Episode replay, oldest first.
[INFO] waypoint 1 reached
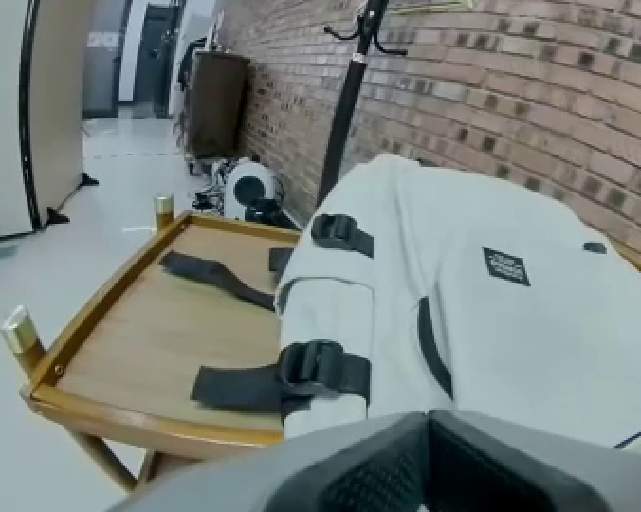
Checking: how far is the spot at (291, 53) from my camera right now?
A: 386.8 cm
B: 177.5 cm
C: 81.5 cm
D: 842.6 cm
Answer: B: 177.5 cm
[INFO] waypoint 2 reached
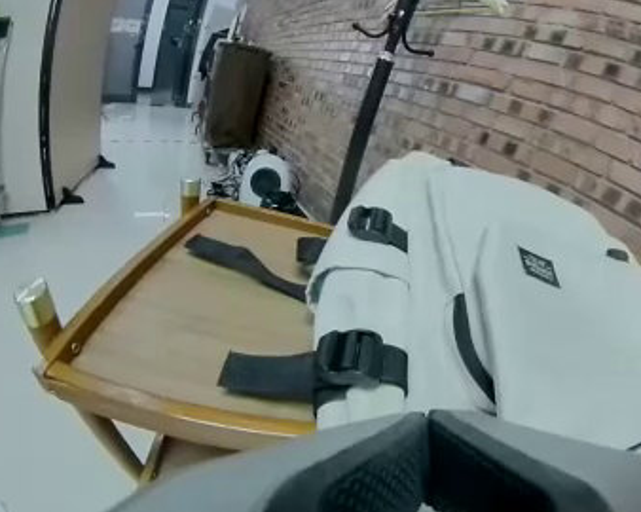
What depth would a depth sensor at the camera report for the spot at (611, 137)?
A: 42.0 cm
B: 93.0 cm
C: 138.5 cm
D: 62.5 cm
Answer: A: 42.0 cm
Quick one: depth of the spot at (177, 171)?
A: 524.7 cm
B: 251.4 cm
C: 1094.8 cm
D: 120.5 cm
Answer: B: 251.4 cm
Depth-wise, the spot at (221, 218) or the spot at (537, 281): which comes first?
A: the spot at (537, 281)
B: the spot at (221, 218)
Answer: A: the spot at (537, 281)
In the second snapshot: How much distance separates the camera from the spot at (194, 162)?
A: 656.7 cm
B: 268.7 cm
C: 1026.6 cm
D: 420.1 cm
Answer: B: 268.7 cm
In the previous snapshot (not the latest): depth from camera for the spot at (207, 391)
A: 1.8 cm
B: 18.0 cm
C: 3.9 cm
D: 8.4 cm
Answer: B: 18.0 cm
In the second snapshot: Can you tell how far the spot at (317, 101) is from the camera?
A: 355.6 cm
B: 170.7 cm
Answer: B: 170.7 cm
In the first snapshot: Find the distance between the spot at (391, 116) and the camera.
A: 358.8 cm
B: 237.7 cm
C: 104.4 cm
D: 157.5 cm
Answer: C: 104.4 cm
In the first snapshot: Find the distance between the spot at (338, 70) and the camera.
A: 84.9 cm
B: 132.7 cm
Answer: B: 132.7 cm
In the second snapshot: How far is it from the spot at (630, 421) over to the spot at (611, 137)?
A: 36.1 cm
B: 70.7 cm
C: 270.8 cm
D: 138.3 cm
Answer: B: 70.7 cm
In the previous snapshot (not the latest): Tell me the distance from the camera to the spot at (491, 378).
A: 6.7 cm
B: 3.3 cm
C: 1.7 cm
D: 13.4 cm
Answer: D: 13.4 cm
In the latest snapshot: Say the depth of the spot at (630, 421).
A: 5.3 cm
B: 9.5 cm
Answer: B: 9.5 cm
